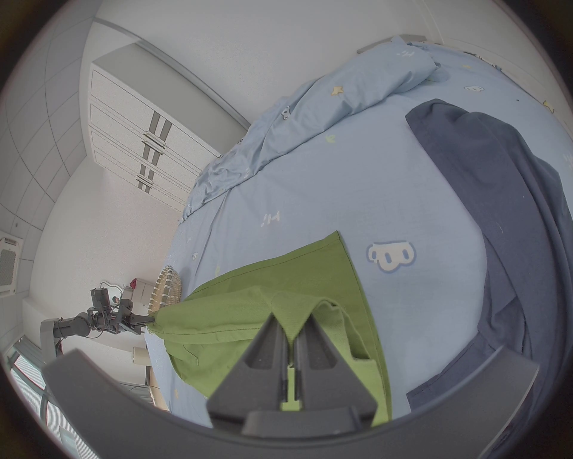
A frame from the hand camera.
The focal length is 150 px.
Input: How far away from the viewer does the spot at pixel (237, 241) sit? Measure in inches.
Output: The camera is 14.4in from the spot at pixel (237, 241).
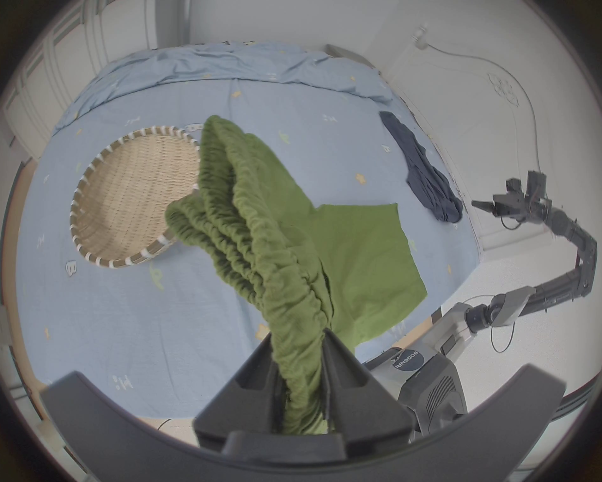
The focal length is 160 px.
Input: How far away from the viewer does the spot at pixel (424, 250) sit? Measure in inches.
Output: The camera is 16.6in from the spot at pixel (424, 250).
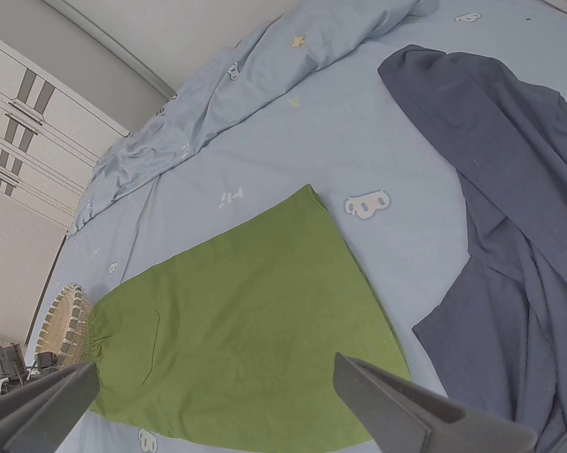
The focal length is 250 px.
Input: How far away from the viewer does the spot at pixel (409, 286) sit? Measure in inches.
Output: The camera is 9.2in from the spot at pixel (409, 286).
